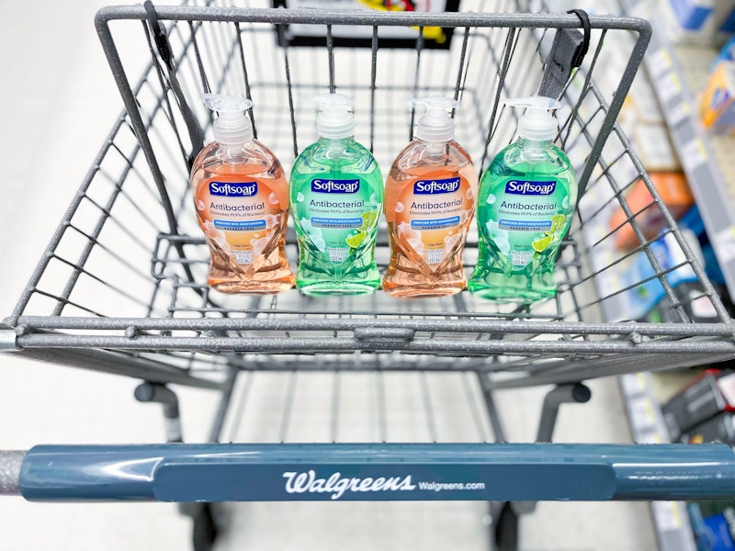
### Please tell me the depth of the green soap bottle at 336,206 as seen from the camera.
Approximately 66.9 cm.

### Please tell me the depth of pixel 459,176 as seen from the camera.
Approximately 67.9 cm.

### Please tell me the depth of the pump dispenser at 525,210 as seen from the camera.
Approximately 68.0 cm.

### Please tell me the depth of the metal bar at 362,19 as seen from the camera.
Approximately 58.5 cm.

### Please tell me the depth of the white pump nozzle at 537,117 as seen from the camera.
Approximately 64.8 cm.

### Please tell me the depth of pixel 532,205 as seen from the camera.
Approximately 67.8 cm.

